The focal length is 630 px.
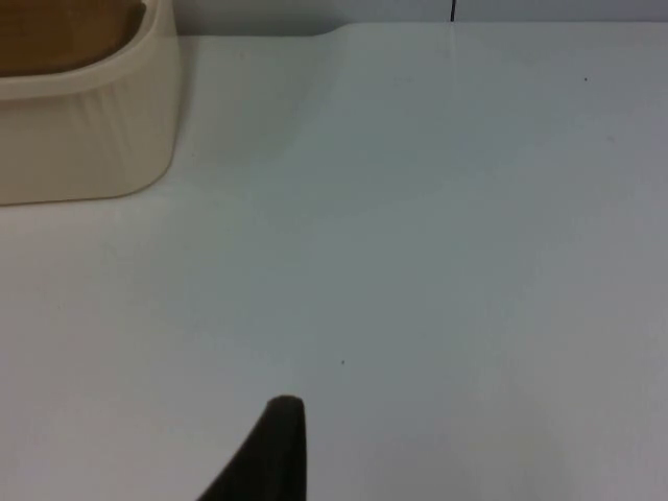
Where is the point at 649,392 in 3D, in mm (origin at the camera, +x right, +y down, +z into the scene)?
(205, 80, 416)

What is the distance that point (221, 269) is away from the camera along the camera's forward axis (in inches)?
19.45

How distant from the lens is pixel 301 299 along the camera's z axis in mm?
472

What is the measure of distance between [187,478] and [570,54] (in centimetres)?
57.1

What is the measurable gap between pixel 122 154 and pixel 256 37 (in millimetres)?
284

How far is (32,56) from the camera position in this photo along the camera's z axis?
43.6 centimetres

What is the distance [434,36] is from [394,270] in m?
0.35

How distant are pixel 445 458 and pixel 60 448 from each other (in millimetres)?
238

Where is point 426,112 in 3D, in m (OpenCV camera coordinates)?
(0.091, -0.153, 0.621)

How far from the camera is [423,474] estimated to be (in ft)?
1.25

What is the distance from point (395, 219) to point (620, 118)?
255 millimetres

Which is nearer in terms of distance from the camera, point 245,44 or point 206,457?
point 206,457

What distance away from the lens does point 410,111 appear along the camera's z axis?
623mm

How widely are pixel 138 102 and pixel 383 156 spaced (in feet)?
0.70

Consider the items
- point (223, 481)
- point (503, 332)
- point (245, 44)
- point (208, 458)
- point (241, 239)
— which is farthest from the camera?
point (245, 44)

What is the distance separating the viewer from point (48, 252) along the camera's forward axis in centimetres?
51.2

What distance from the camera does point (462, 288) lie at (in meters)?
0.47

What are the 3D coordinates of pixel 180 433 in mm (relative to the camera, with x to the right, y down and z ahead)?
(-97, 104, 405)

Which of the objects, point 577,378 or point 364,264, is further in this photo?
point 364,264

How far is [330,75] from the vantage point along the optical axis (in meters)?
0.67

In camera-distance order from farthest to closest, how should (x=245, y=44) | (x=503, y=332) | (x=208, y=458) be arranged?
(x=245, y=44)
(x=503, y=332)
(x=208, y=458)

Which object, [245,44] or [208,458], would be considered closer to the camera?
[208,458]

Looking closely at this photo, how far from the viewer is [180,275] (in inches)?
19.34
